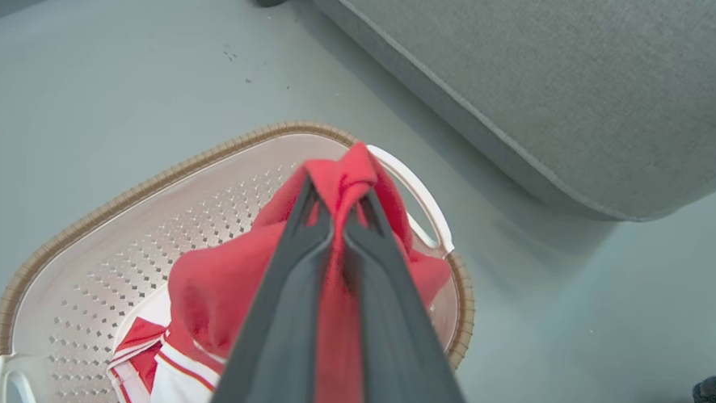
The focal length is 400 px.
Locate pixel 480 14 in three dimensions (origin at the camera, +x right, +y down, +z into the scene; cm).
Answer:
(11.1, -16.8, 34.6)

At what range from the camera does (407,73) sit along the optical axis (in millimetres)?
470

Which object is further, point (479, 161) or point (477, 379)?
point (479, 161)

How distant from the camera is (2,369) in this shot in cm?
22.1

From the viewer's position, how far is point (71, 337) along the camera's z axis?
0.29 metres

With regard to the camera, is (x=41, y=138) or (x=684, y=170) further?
(x=41, y=138)

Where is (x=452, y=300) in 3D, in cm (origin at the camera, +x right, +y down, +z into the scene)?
(6.9, 7.2, 30.5)

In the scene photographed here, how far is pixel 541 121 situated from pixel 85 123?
0.52 meters

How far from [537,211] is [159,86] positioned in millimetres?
525

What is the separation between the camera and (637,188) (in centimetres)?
35.8

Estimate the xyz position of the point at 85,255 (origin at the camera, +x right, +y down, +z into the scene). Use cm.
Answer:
(-20.4, 4.2, 28.4)

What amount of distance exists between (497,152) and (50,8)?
67.0 cm

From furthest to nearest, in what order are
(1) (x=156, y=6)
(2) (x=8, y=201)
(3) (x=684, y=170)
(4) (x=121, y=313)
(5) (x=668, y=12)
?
(1) (x=156, y=6)
(2) (x=8, y=201)
(4) (x=121, y=313)
(3) (x=684, y=170)
(5) (x=668, y=12)

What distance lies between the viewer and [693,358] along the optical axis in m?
0.48

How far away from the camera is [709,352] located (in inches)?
19.12

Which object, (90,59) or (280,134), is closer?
(280,134)

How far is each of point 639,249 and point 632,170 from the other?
23.9 cm

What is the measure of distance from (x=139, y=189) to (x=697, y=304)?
2.069ft

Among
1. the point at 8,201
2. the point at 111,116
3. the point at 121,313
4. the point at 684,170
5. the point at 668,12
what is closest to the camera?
the point at 668,12

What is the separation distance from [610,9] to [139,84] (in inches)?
20.74

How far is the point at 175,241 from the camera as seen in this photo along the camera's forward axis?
1.162 ft

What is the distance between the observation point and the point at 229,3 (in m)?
0.58

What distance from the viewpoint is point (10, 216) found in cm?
40.3
